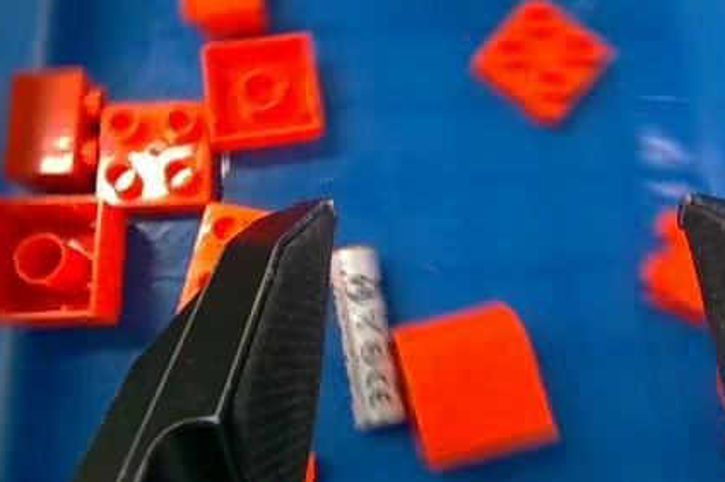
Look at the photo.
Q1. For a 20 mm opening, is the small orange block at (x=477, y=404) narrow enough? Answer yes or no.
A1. No.

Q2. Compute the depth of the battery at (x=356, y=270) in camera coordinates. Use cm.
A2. 18.0 cm.

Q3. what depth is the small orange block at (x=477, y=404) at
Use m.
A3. 0.161 m.

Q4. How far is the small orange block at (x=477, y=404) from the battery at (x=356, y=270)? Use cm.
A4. 4.6 cm.

